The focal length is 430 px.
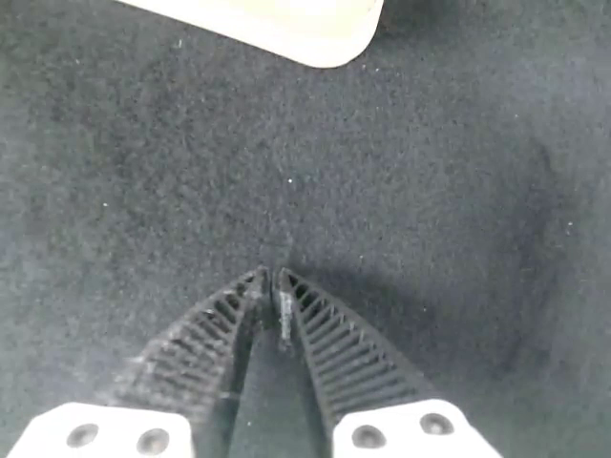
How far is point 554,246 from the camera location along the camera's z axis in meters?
0.146

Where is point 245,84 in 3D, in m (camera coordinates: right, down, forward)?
(-0.017, -0.043, 0.135)

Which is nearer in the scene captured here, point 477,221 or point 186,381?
point 186,381

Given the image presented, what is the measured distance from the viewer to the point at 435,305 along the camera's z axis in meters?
0.140

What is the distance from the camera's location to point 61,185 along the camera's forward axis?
0.417 ft

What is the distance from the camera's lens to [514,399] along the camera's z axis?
14.3 cm

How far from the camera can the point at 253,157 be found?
13.4 centimetres

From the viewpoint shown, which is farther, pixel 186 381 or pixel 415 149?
pixel 415 149

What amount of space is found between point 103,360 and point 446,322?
106 mm

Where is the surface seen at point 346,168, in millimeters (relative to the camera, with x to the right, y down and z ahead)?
(15, -17, 138)

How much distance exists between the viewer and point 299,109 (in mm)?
137

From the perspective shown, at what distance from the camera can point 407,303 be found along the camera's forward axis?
0.456 feet

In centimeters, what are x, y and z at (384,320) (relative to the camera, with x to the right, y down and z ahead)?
(2.7, 3.1, 13.8)

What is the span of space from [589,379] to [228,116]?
14.7 centimetres

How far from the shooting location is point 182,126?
132 mm

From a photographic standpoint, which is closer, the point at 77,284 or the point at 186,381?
the point at 186,381

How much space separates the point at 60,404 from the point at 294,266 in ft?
0.258

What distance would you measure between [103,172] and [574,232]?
6.01 inches

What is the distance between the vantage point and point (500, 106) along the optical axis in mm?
146

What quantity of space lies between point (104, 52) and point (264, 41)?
0.157ft

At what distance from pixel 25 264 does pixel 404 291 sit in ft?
0.373
